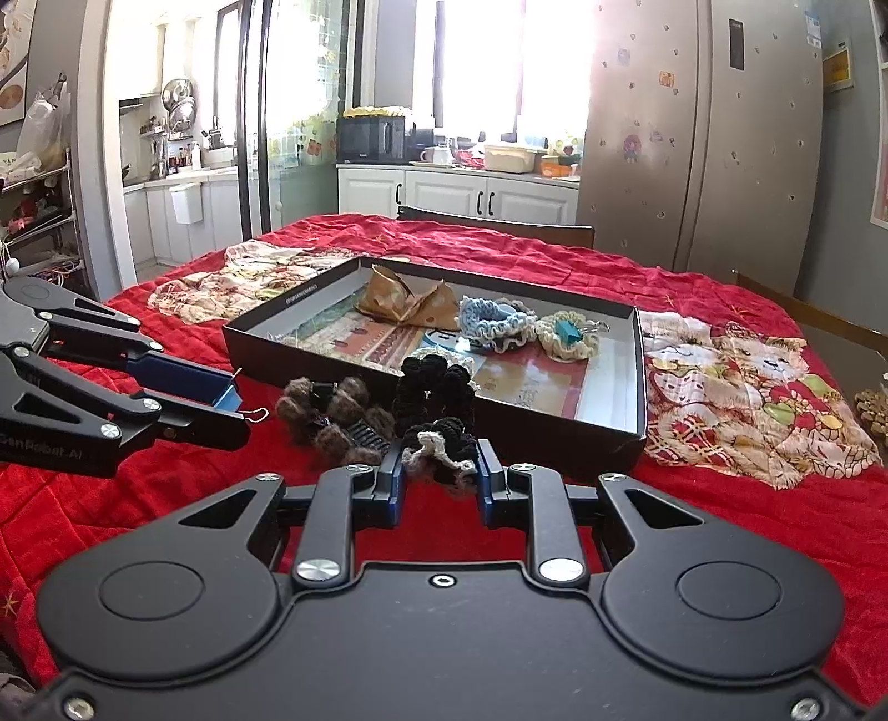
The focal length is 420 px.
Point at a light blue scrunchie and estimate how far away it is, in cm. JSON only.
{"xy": [482, 319], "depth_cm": 37.3}
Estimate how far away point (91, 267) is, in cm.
108.4
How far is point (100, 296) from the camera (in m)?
1.134
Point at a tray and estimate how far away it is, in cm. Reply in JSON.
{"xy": [593, 406], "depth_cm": 28.8}
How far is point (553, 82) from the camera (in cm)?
185.7
